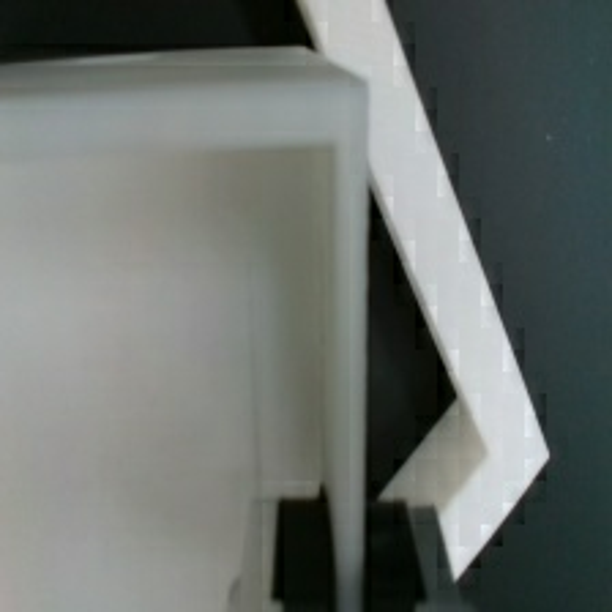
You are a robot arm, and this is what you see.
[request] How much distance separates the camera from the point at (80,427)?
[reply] Looks like 9.8 cm.
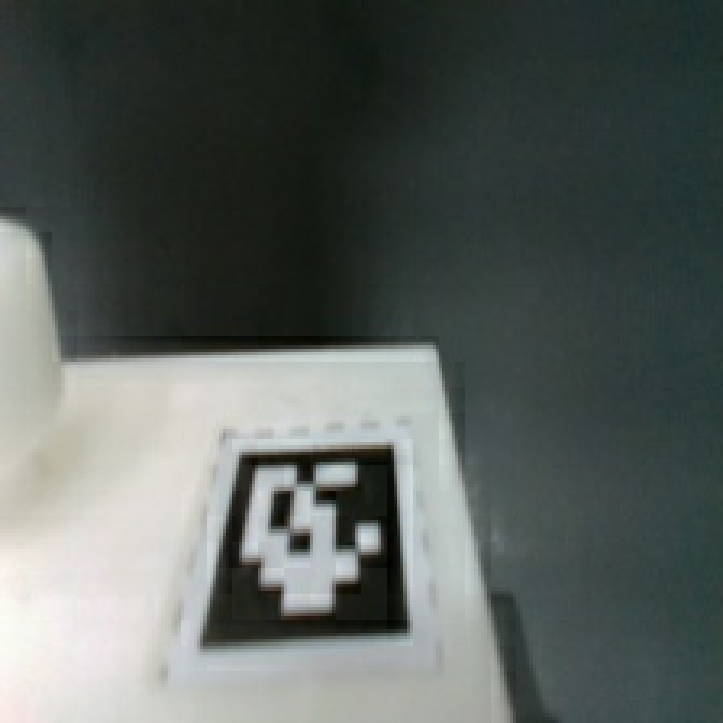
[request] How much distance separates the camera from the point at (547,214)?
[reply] Looks like 12.9 cm.
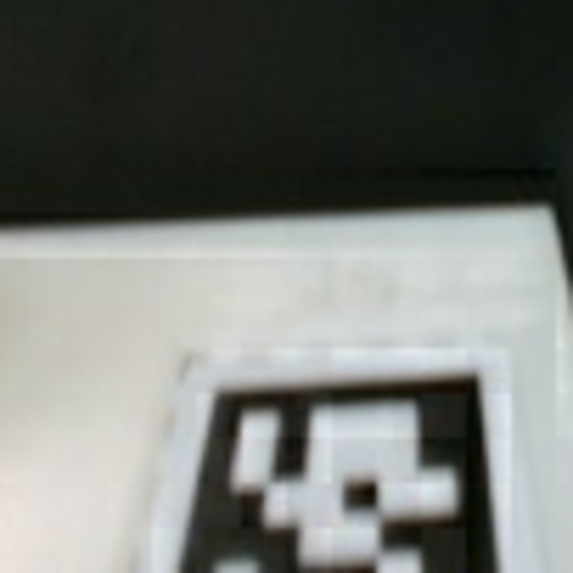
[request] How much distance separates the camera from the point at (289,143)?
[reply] Looks like 8.8 cm.
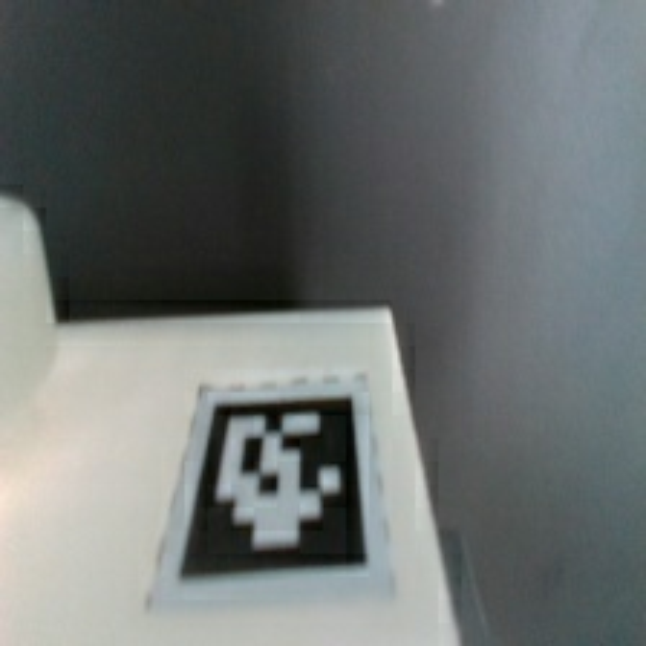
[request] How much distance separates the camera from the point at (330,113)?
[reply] Looks like 9.2 cm.
